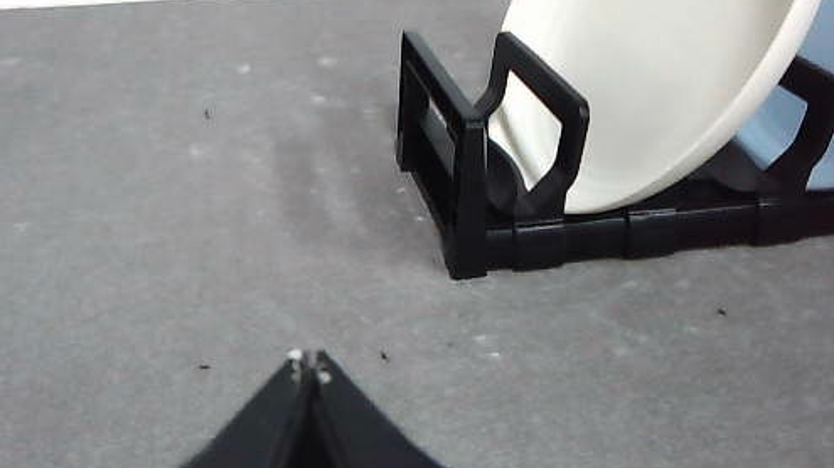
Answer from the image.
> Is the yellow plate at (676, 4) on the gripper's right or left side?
right
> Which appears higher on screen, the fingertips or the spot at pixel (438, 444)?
the fingertips
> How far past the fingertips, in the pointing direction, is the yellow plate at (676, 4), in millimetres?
254
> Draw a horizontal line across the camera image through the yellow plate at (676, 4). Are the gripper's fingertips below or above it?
below
